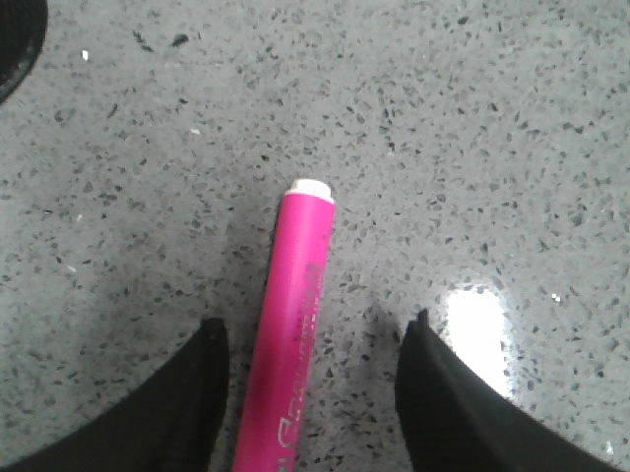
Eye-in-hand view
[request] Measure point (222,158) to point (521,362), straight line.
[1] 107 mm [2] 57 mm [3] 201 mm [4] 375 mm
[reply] [1] 107 mm
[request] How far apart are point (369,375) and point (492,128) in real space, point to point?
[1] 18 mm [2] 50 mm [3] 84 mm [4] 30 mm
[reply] [3] 84 mm
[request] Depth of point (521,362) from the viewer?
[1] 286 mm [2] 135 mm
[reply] [2] 135 mm
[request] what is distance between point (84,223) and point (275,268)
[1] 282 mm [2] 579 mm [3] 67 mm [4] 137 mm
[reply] [3] 67 mm
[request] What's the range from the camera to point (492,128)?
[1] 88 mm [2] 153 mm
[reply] [2] 153 mm
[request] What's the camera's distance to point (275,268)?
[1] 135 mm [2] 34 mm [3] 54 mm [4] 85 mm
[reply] [1] 135 mm
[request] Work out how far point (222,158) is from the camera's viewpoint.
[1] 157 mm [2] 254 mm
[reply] [1] 157 mm
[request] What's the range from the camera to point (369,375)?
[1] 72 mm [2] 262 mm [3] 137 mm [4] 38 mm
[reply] [3] 137 mm
